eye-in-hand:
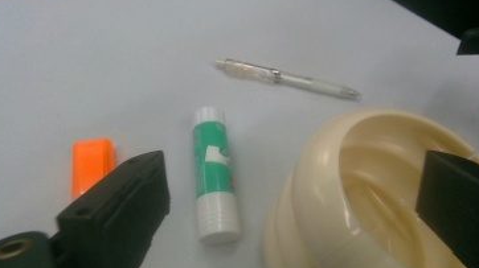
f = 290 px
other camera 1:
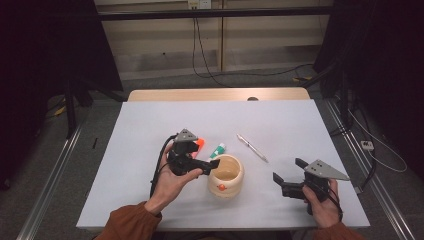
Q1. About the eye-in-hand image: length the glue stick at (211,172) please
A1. ~9.8 centimetres

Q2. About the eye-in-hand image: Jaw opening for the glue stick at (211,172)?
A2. ~2.3 centimetres

